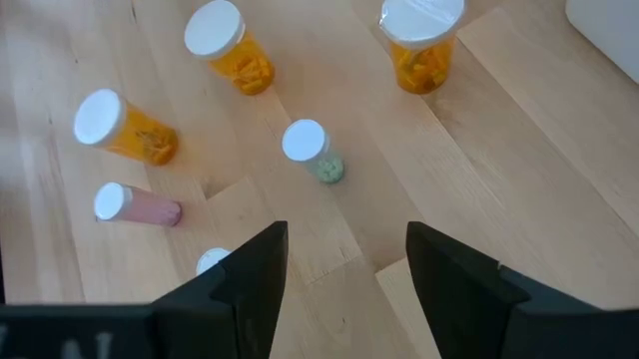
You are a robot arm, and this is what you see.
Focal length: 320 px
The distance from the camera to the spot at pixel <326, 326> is 8.5 inches.
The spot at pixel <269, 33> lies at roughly 11.6 inches from the camera.
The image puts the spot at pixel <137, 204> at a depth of 9.0 inches.
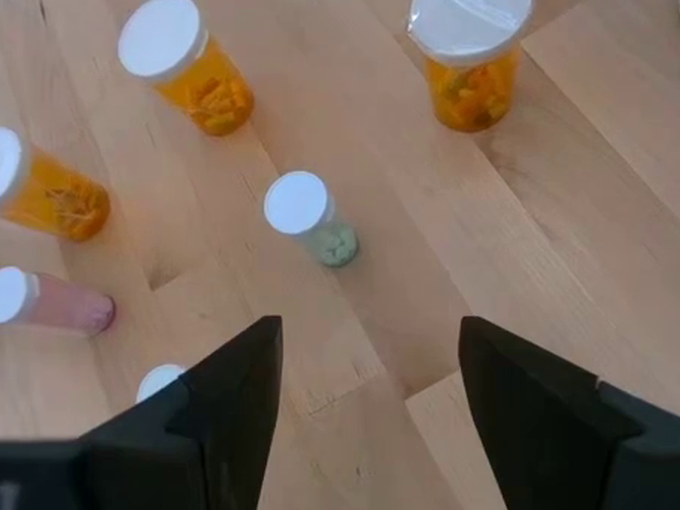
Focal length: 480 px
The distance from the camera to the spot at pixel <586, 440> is 2.5 inches.
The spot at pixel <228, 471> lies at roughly 2.6 inches from the camera.
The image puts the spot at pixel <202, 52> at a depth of 8.8 inches.
